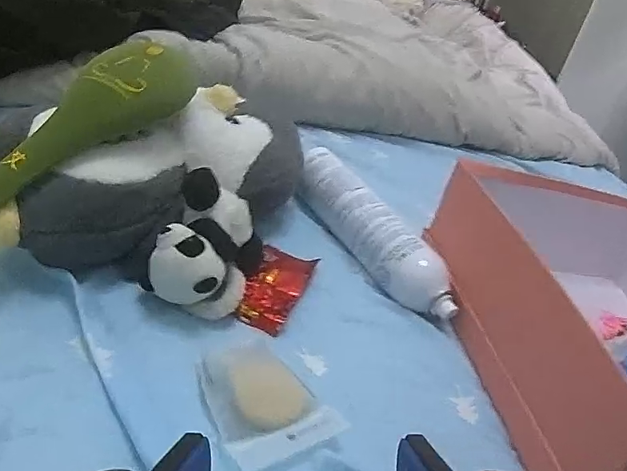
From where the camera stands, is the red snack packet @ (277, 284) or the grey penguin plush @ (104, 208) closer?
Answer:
grey penguin plush
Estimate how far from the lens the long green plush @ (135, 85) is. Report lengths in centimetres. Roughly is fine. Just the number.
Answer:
42
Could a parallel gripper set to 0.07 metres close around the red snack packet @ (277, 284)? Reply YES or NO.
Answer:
YES.
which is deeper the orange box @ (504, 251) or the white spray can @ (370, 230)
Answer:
white spray can
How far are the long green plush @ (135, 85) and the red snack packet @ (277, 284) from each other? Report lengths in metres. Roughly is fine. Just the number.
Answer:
0.20
